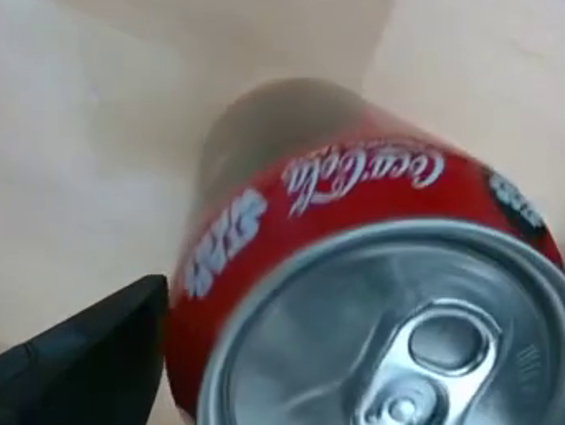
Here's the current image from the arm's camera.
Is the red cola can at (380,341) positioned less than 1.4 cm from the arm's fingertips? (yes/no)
No
